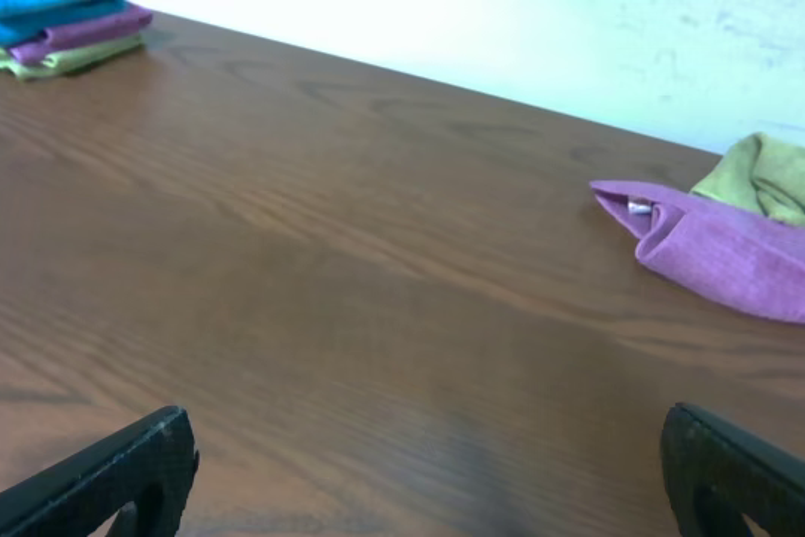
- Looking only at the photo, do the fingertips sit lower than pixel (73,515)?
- Nope
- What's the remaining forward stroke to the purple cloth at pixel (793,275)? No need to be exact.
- 278mm
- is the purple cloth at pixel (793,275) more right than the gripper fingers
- Yep
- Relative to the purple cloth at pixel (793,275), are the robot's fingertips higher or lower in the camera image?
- Lower
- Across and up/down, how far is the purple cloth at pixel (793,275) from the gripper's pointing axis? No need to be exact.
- Right by 298mm, down by 95mm
